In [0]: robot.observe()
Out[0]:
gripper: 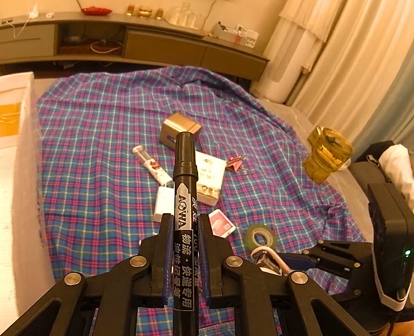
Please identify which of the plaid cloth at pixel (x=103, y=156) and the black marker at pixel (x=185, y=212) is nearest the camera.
The black marker is the nearer one.
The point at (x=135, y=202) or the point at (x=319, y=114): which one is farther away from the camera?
The point at (x=319, y=114), I'd say.
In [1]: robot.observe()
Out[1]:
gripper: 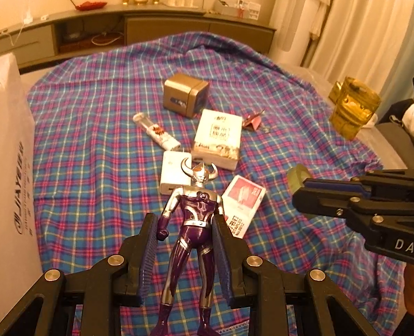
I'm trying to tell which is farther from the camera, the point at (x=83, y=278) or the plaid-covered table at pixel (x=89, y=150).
The plaid-covered table at pixel (x=89, y=150) is deeper.
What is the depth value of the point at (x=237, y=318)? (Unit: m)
The point at (x=237, y=318) sits about 0.147 m away.
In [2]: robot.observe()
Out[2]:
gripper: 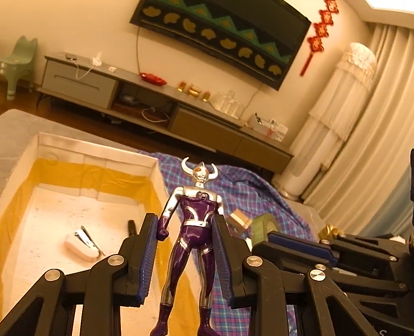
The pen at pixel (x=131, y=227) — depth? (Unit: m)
The camera is 0.355 m from the pen at pixel (x=131, y=227).
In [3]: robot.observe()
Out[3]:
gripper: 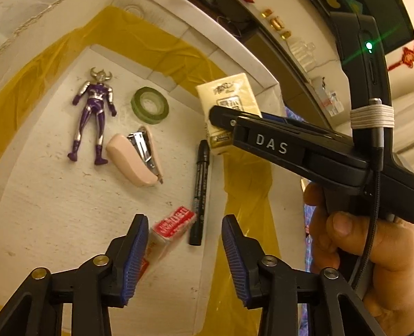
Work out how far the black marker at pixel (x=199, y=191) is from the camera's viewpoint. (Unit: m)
Roughly 0.250 m.
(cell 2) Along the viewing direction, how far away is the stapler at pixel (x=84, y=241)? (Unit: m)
That's 0.270 m.
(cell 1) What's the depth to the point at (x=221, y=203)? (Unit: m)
It's 0.132 m away.
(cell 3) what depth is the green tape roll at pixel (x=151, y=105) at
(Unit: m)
Roughly 0.248 m from the viewpoint.
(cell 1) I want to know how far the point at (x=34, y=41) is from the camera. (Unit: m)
Its depth is about 0.848 m.
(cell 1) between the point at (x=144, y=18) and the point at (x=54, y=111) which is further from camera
I think the point at (x=144, y=18).
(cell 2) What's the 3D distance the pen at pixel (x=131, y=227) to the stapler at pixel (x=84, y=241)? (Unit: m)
Somewhere around 0.098 m.
